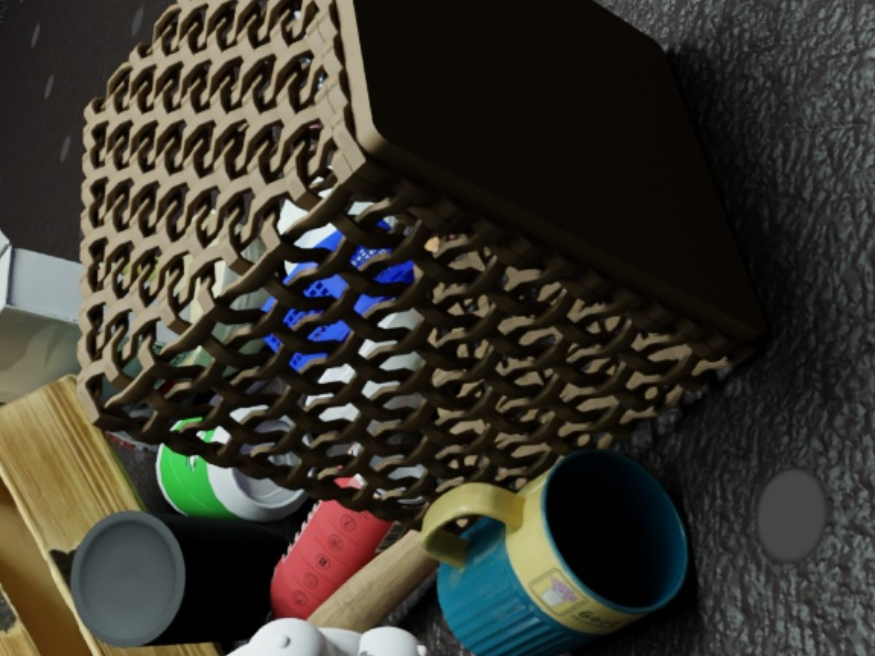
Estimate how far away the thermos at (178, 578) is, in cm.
97.2
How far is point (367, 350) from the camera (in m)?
0.883
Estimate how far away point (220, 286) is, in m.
1.164
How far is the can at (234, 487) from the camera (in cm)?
108.4
